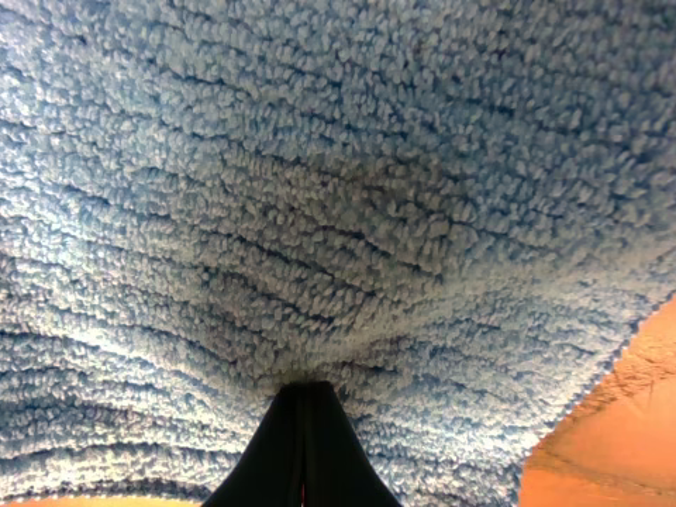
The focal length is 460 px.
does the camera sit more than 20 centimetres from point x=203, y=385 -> No.
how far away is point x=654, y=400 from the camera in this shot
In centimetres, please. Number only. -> 11
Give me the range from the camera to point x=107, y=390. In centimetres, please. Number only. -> 9
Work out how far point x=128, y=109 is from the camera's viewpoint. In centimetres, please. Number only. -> 7
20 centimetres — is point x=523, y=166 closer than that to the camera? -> Yes.
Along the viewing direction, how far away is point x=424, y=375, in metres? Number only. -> 0.09
